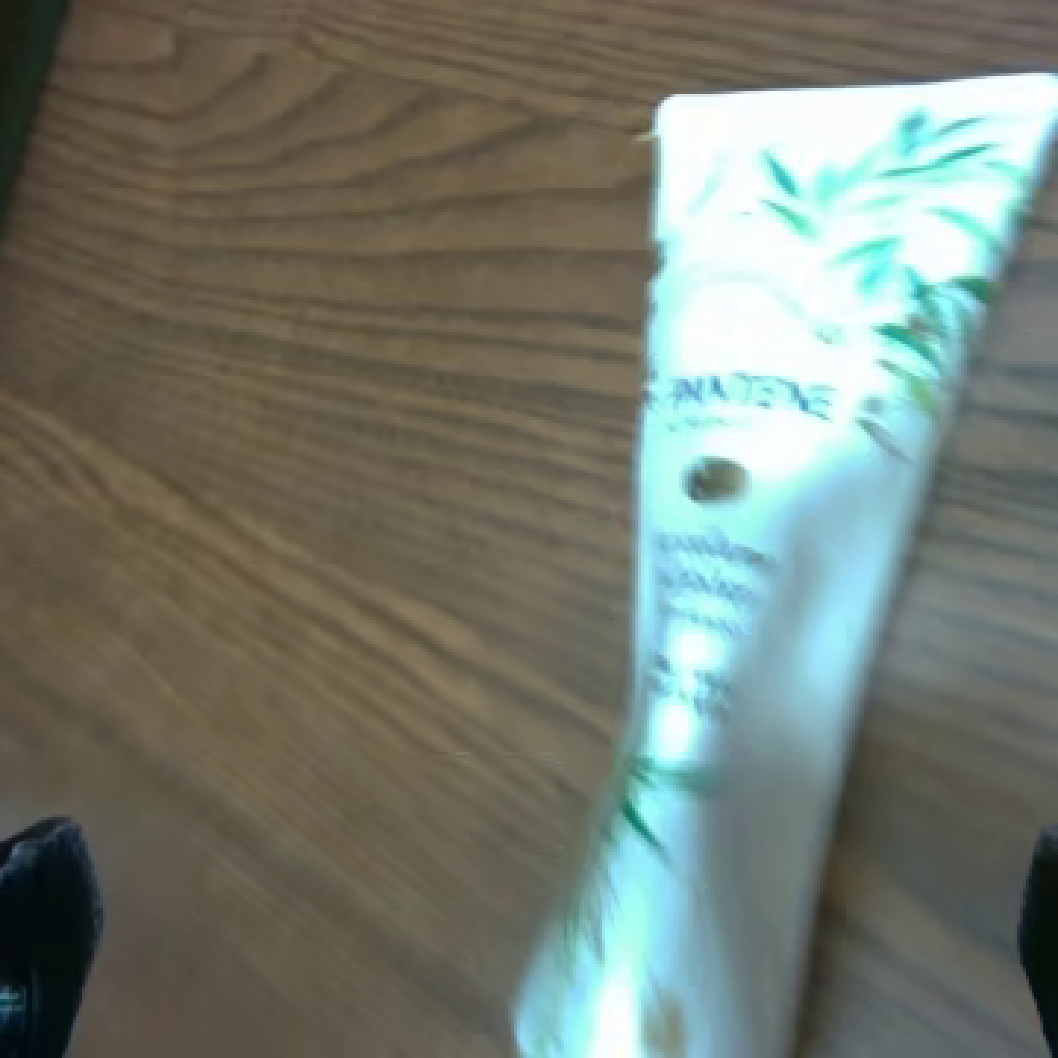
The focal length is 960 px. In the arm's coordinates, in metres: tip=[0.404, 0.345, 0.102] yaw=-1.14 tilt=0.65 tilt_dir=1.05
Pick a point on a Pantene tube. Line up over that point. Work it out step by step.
Pantene tube: at (841, 192)
Spot straight below the gripper: (720, 772)
Offset right in the picture ~ 0.019 m
Offset up in the picture ~ 0.099 m
Picture right, in the arm's axes = (cos(yaw), sin(yaw)) = (cos(-1.14), sin(-1.14)) = (0.418, -0.909)
Picture up, in the arm's axes = (-sin(yaw), cos(yaw)) = (0.909, 0.418)
Move = offset right * picture right + offset up * picture up = 0.019 * (0.418, -0.909) + 0.099 * (0.909, 0.418) = (0.098, 0.024) m
Target = tip + move = (0.404, 0.345) + (0.098, 0.024) = (0.502, 0.369) m
Length of the move = sqrt(0.098**2 + 0.024**2) = 0.101 m
Lined up before moving (within 0.02 m)? 0.101 >= 0.02, so no
